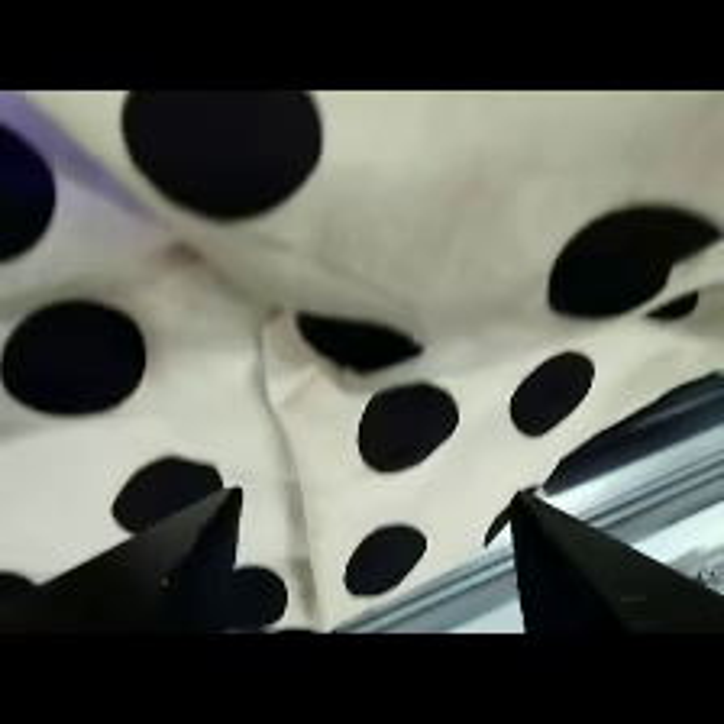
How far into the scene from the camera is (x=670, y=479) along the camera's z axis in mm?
356

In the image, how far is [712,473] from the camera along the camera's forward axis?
36.8 centimetres

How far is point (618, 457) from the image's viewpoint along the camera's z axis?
327 millimetres

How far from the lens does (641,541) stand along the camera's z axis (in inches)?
14.70

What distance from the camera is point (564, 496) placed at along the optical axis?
32.5cm

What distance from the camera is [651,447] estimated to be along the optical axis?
334 mm

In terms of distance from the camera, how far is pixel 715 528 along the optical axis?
39.7 centimetres

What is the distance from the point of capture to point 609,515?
350mm

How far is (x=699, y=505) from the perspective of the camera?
37.8 cm
